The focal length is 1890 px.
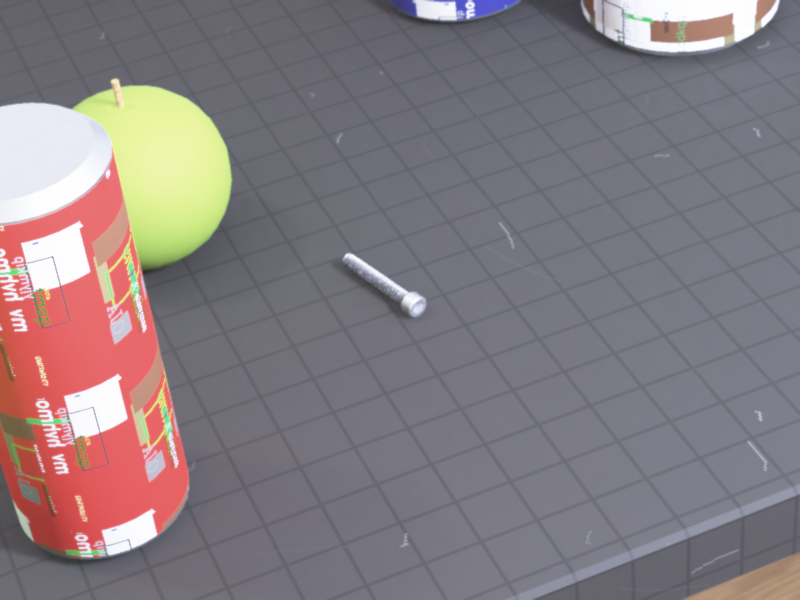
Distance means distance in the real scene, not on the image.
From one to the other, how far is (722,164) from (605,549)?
19.4 centimetres

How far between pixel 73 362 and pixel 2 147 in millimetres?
61

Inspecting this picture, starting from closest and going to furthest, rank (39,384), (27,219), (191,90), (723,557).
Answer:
1. (27,219)
2. (39,384)
3. (723,557)
4. (191,90)

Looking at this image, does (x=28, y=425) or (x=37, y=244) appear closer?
(x=37, y=244)

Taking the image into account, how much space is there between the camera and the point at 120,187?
0.512 metres

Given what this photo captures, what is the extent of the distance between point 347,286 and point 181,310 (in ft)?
0.191

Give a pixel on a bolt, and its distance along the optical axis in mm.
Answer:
[388, 287], 647 mm

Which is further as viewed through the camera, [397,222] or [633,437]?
[397,222]

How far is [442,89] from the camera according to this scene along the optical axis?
748mm

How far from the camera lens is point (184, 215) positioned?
25.38 inches

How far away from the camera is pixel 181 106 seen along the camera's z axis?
65.4cm

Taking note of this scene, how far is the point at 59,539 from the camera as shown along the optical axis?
1.838 feet

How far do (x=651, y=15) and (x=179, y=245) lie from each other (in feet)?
0.698

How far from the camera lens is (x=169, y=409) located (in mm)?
560

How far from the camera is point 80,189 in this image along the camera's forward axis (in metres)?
0.490

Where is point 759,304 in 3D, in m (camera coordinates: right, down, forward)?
(0.120, 0.002, 0.630)

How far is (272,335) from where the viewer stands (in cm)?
64.2

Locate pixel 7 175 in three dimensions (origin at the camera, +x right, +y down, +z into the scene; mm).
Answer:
(-102, -32, 493)
